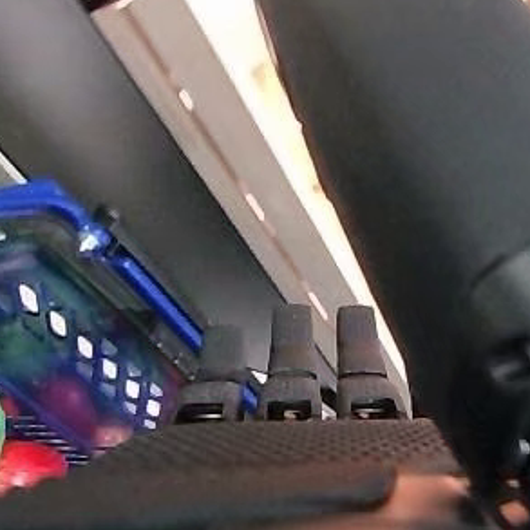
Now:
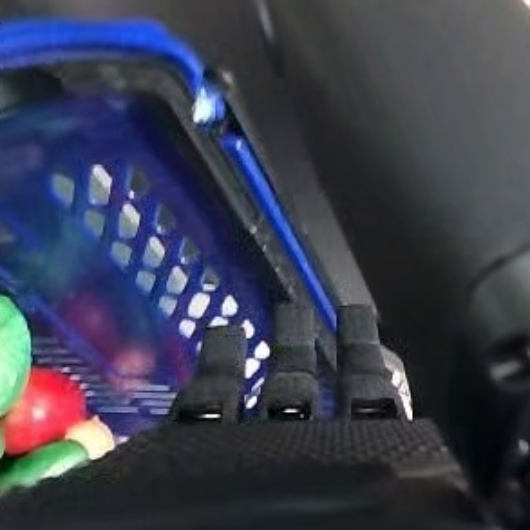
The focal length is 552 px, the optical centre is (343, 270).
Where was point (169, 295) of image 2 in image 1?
[105, 381]
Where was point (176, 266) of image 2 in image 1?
[104, 358]
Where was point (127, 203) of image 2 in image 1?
[52, 311]
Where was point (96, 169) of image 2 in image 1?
[22, 287]
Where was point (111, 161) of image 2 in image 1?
[31, 282]
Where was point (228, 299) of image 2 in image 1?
[153, 384]
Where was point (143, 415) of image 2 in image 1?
hidden
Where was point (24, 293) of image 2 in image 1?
out of view
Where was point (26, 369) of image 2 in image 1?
out of view
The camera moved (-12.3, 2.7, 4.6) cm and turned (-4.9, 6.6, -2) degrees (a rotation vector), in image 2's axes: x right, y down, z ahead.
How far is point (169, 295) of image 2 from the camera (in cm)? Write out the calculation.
Same point in image 1: (105, 381)
Lens distortion: small
Without the rotation = (105, 381) rotated by (4.9, -6.6, 2) degrees = (26, 328)
Parallax in x = 26 - 169 = -143 px
Pixels from centre = 26 - 343 = -317 px
Depth = (focal length * move right - pixels from centre * move ahead) / parallax = (552 * (-12.3) - (-317) * 4.6) / (-143) = (-6789.6 - (-1458.2)) / (-143) = -5331.4 / (-143) = 37.3 cm
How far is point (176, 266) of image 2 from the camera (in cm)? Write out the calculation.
Same point in image 1: (104, 358)
Lens distortion: small
Without the rotation = (104, 358) rotated by (4.9, -6.6, 2) degrees = (25, 304)
Parallax in x = 25 - 176 = -151 px
Pixels from centre = 25 - 343 = -318 px
Depth = (focal length * move right - pixels from centre * move ahead) / parallax = (552 * (-12.3) - (-318) * 4.6) / (-151) = (-6789.6 - (-1462.8)) / (-151) = -5326.8 / (-151) = 35.3 cm
